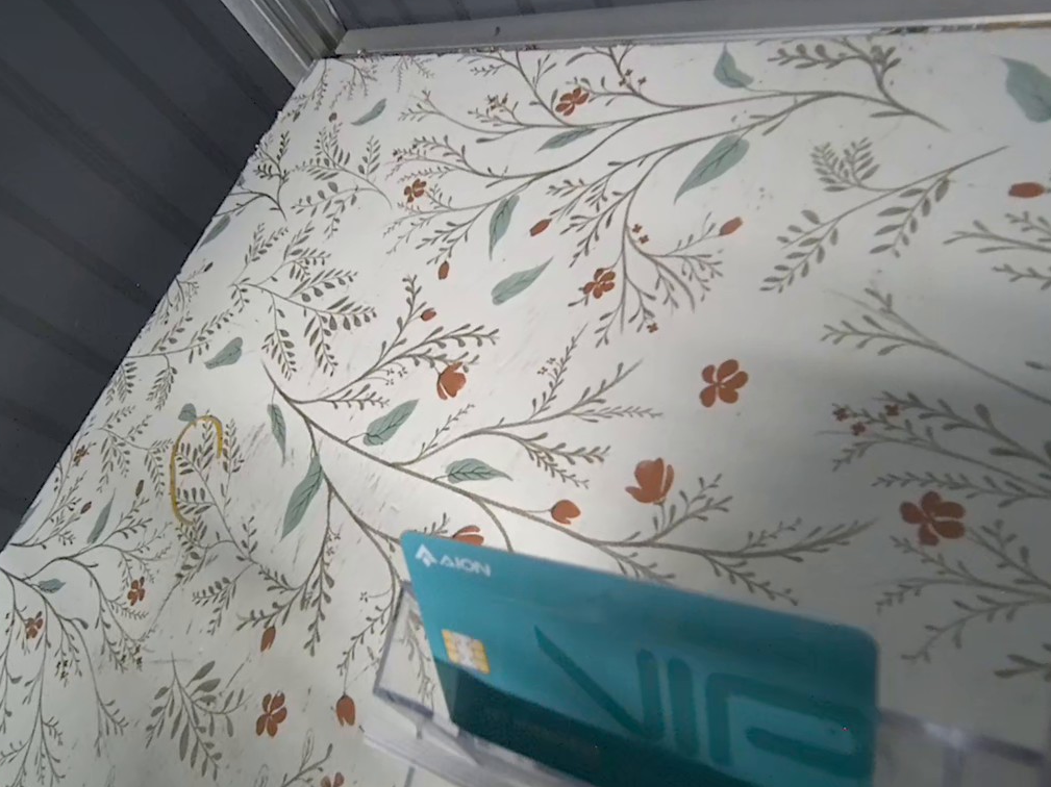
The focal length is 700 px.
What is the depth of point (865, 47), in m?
0.264
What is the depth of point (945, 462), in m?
0.195
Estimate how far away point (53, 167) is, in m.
0.473
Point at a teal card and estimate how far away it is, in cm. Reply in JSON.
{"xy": [691, 701], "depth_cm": 11.3}
